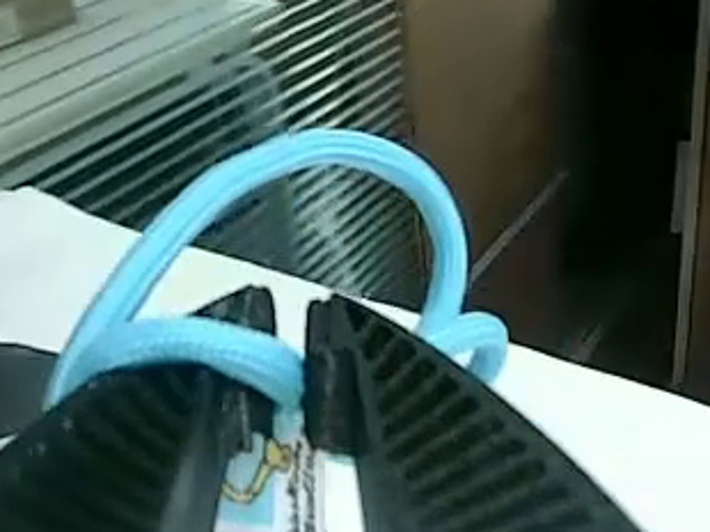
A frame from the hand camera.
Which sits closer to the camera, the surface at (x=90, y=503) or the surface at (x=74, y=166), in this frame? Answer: Should be the surface at (x=90, y=503).
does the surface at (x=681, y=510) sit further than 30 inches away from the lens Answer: no
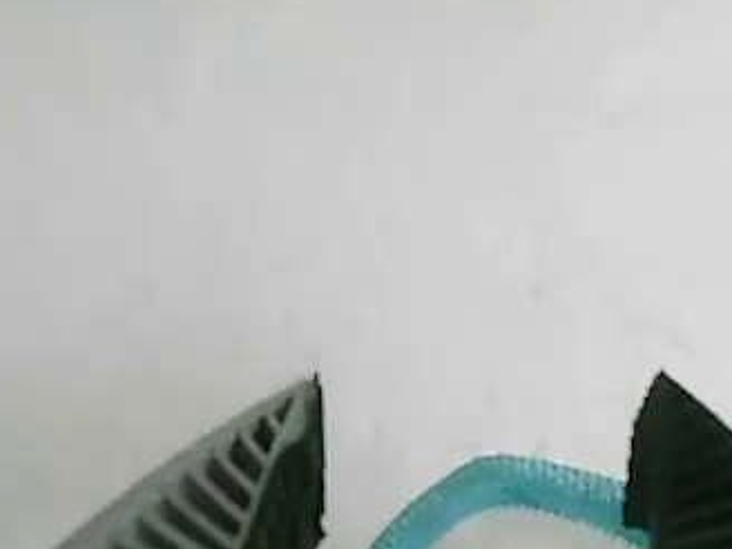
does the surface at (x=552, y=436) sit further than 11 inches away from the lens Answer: yes
